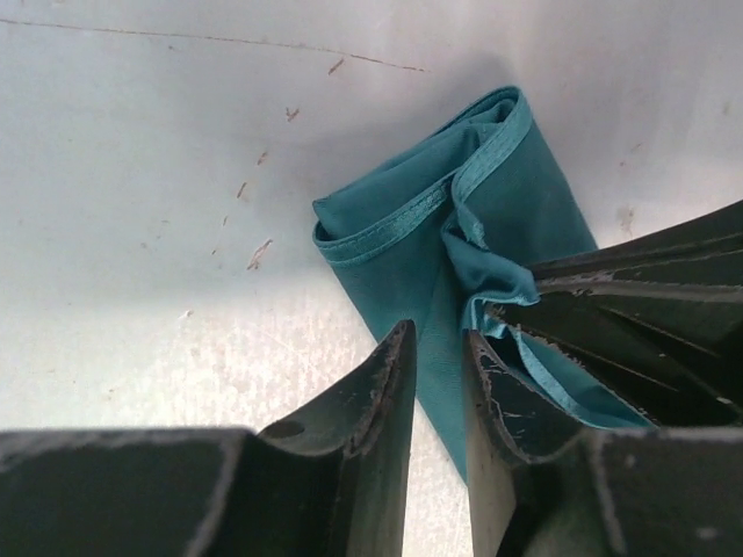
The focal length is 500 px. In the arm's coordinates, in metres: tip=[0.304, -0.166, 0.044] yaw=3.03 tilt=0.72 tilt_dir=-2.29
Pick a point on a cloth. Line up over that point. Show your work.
Cloth: at (432, 231)
Spot straight below the gripper: (406, 316)
Gap right in the picture ≈ 0.008 m
Gap up in the picture ≈ 0.029 m
Picture right, in the arm's axes = (cos(yaw), sin(yaw)) = (cos(3.03), sin(3.03)) = (-0.994, 0.111)
Picture up, in the arm's axes = (-sin(yaw), cos(yaw)) = (-0.111, -0.994)
Move = gap right × picture right + gap up × picture up = 0.008 × (-0.994, 0.111) + 0.029 × (-0.111, -0.994) = (-0.011, -0.028) m
Target = tip + move = (0.304, -0.166) + (-0.011, -0.028) = (0.293, -0.194) m
Length of the move = √((-0.011)² + (-0.028)²) = 0.030 m
Lined up before the move (within 0.02 m)? 0.030 ≥ 0.02, so no
